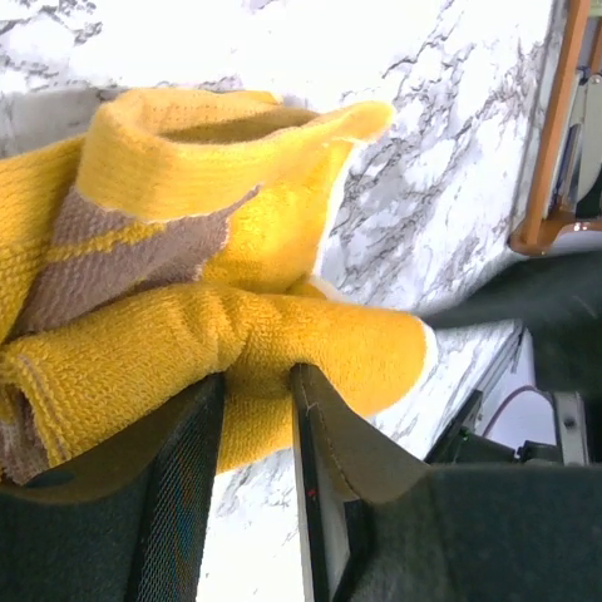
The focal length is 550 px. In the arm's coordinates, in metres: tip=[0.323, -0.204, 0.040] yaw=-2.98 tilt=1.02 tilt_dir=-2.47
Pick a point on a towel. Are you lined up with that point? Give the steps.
Towel: pixel (110, 251)
Spot straight below the gripper: (254, 375)
Gap right in the image ≈ -0.037 m
Gap up in the image ≈ 0.046 m
Image right, in the arm's axes = (cos(yaw), sin(yaw)) = (cos(-2.98), sin(-2.98)) = (-0.987, -0.161)
Image up, in the arm's axes = (-sin(yaw), cos(yaw)) = (0.161, -0.987)
Move = gap right × image right + gap up × image up = -0.037 × (-0.987, -0.161) + 0.046 × (0.161, -0.987) = (0.044, -0.039) m
Goal = tip + move = (0.323, -0.204) + (0.044, -0.039) = (0.367, -0.243) m
Length of the move = √(0.044² + (-0.039)²) = 0.059 m
Lined up (within 0.02 m)? 0.059 ≥ 0.02, so no
